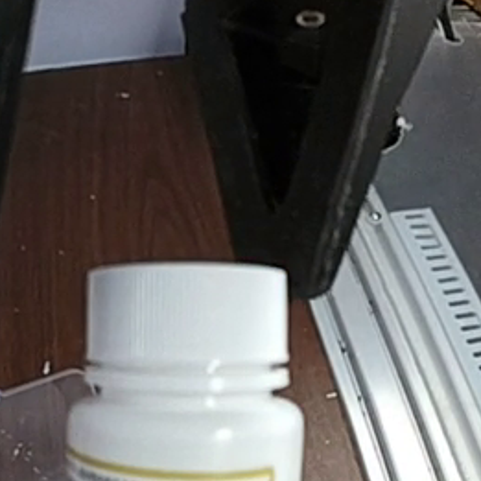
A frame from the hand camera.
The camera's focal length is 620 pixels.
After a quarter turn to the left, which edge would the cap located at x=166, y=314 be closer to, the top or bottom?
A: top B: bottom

B

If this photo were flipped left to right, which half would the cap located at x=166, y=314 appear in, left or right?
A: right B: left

A

